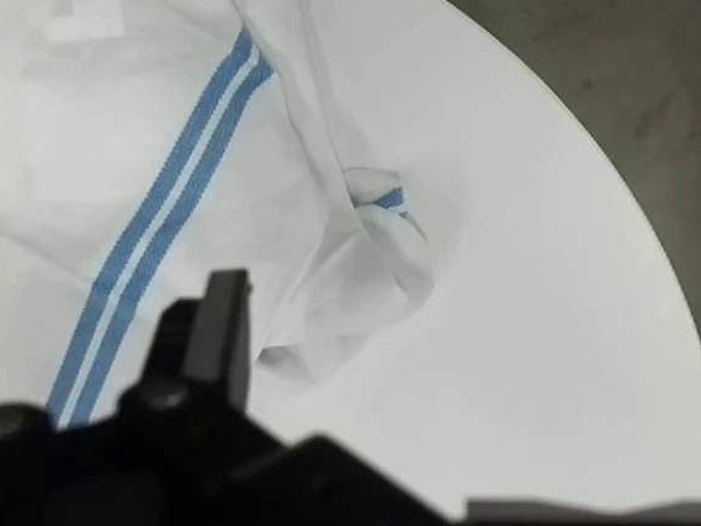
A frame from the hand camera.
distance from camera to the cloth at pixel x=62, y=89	445 mm.
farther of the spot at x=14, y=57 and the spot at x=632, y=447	The spot at x=632, y=447.
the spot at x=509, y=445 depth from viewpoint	563 mm.
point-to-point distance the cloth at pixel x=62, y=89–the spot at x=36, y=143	30 mm.
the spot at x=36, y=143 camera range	446 mm.
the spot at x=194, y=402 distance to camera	116 mm.
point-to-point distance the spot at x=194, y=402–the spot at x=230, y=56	373 mm.
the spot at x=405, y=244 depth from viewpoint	515 mm.
